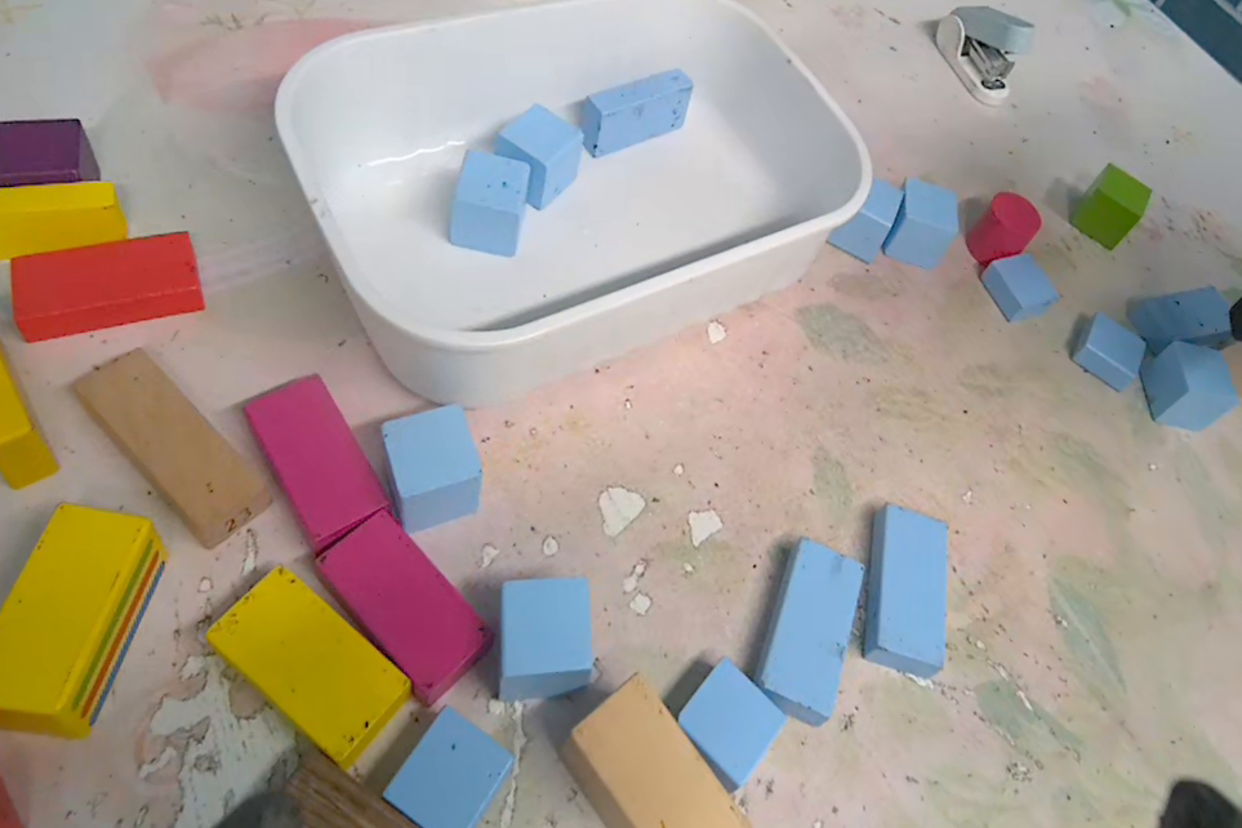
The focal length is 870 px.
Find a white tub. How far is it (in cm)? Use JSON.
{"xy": [690, 221], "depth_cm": 44.3}
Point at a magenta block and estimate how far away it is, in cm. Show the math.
Position in the image: (303, 430)
Edge pixels: (282, 388), (352, 527)
Apparent size = sqrt((352 - 282)**2 + (527 - 388)**2) = 156 px
Real size ~ 5.8 cm
Distance = focal length * real size / apparent size = 870 * 5.8 / 156 = 32.3 cm
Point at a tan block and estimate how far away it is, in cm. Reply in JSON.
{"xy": [672, 817], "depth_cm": 26.6}
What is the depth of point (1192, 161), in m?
0.616
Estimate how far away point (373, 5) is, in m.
0.472
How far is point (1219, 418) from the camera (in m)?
0.472
